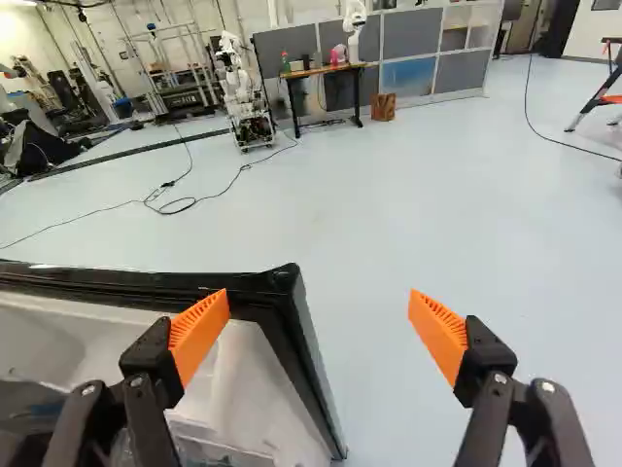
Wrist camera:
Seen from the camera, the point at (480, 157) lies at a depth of 2.13 meters.
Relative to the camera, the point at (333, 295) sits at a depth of 1.14 meters.
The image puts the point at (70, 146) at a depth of 3.99 meters.
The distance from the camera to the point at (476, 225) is 1.43 meters.
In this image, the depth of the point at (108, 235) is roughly 1.85 meters.
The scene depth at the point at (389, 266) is 1.26 meters.
